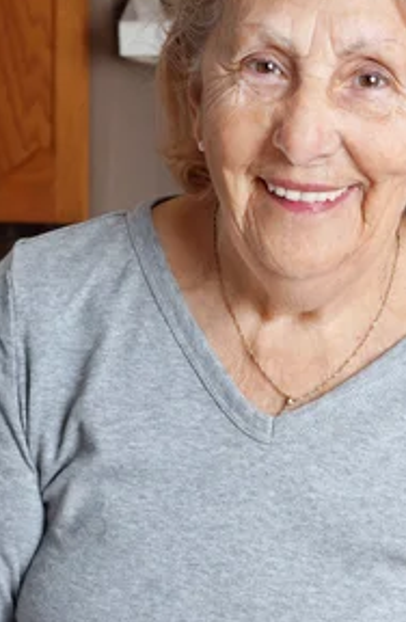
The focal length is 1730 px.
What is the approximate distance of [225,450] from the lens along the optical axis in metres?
1.31

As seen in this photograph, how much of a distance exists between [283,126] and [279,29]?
72 mm

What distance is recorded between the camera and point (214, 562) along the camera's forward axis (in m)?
1.29

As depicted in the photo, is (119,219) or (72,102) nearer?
(119,219)

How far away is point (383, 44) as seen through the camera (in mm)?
1270

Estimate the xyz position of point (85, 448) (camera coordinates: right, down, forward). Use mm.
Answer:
(-91, 106, 1336)

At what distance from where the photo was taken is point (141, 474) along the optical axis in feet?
4.34

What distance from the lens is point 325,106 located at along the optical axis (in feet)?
4.12

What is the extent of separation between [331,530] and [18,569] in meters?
0.25

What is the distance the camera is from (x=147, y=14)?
2837mm

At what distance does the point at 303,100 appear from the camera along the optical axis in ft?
4.11

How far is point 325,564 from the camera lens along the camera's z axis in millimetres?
1291

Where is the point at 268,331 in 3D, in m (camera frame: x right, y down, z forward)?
(0.05, 0.02, 1.40)

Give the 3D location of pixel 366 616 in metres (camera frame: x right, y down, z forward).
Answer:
(0.12, 0.23, 1.29)

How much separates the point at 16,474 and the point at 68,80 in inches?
67.8

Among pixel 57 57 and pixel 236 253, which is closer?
pixel 236 253

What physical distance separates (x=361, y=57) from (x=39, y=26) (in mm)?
1762

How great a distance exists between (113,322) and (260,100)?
0.22 meters

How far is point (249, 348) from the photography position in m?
1.39

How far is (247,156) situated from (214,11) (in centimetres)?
13
